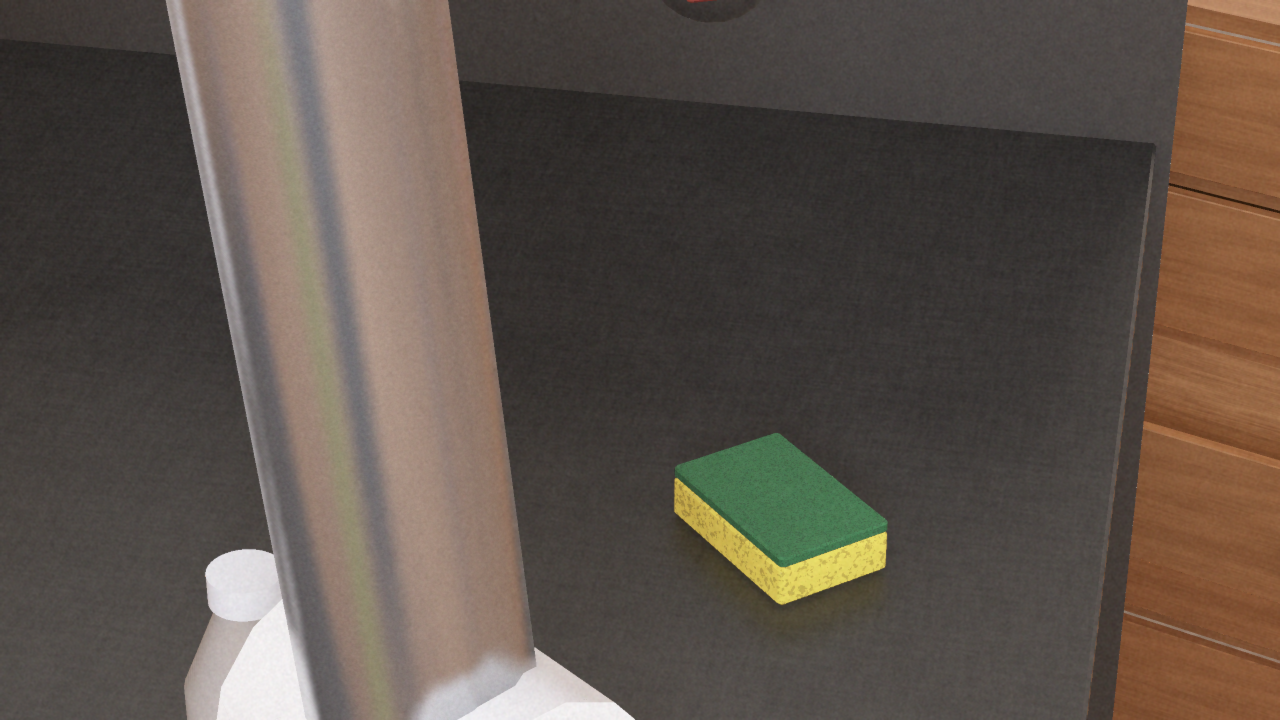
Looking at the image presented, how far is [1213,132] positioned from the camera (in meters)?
2.406

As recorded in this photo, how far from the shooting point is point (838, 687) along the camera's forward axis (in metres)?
1.353

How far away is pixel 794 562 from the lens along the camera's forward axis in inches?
55.04

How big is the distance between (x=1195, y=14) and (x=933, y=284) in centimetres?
78.7

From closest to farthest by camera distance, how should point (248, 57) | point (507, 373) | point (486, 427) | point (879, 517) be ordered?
point (248, 57) → point (486, 427) → point (879, 517) → point (507, 373)

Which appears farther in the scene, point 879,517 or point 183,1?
point 879,517

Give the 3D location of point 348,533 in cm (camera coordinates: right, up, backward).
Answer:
(-8.8, -5.2, -88.2)

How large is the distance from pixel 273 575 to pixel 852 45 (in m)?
0.828

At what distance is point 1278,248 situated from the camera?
2421mm

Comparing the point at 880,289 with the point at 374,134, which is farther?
the point at 880,289

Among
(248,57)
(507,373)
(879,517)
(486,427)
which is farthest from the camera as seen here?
(507,373)

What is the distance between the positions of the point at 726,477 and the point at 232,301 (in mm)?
624

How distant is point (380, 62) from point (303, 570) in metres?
0.182

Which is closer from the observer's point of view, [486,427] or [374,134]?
[374,134]

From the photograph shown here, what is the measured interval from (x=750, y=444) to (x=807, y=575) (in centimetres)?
10.0

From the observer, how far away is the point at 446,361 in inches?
33.84

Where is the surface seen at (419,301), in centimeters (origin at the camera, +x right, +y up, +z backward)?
(-6.3, 1.7, -84.2)

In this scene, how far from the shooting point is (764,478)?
145.4cm

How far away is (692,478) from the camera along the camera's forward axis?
4.771ft

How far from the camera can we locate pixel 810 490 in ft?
4.740

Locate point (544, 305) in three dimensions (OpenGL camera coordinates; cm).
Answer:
(-5.4, 3.1, -166.3)

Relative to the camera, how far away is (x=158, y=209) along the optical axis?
1.764m

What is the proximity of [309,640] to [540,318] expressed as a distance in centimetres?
74.1
